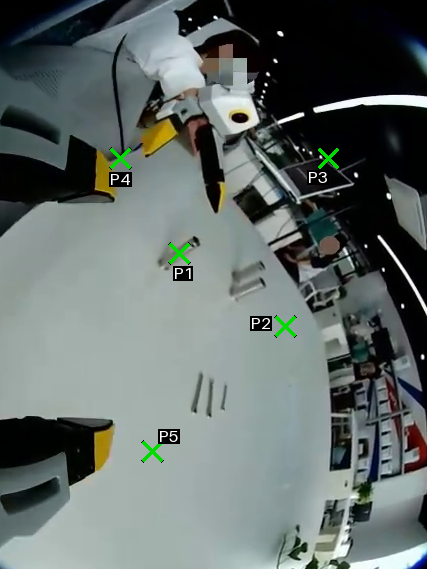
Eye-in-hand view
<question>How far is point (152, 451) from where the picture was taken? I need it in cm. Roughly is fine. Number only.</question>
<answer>15</answer>
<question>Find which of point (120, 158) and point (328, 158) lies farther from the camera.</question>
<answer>point (328, 158)</answer>
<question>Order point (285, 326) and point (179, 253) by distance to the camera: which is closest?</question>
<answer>point (179, 253)</answer>
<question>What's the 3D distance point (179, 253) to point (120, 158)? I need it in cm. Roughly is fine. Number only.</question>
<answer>22</answer>
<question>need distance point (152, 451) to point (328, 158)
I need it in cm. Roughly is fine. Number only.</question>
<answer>540</answer>
